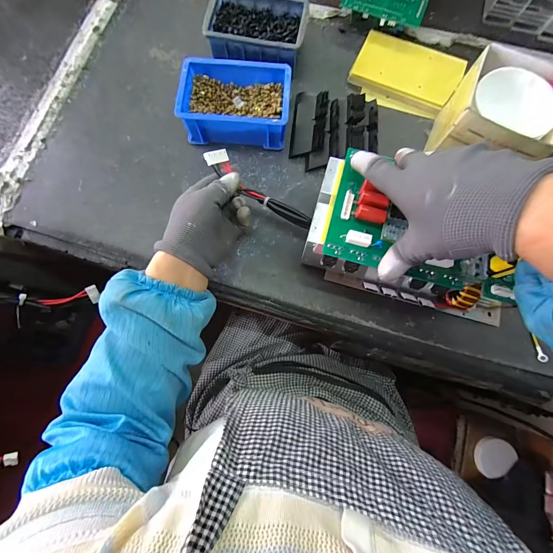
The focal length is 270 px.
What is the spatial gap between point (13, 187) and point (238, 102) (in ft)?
1.130

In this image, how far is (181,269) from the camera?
278 mm

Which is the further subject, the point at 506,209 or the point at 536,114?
the point at 536,114

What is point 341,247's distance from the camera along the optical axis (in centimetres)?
27.2

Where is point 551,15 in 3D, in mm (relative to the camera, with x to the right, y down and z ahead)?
(476, -453, 475)

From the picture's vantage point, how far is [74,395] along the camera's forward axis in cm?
26.1

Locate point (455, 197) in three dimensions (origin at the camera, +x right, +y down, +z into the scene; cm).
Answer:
(11.9, -5.3, 18.3)

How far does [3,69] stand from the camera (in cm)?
44.6

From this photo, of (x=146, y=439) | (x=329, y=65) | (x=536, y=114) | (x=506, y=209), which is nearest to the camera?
(x=506, y=209)

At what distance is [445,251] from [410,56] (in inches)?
17.32

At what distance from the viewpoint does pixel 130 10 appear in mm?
484

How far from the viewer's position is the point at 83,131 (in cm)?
41.5

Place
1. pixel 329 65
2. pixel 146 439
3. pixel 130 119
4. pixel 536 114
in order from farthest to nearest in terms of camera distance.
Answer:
pixel 329 65, pixel 130 119, pixel 536 114, pixel 146 439

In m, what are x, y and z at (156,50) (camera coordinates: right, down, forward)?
(-0.200, -0.377, 0.457)

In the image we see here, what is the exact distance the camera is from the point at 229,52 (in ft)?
1.381

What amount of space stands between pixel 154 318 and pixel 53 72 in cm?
48.5

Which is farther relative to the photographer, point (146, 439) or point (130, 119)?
point (130, 119)

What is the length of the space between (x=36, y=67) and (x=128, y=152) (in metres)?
0.238

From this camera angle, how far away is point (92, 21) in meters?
0.477

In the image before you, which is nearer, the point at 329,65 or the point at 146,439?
the point at 146,439

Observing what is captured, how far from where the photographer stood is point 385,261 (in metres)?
0.258

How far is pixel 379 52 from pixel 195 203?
1.390 feet

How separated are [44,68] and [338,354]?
691 mm
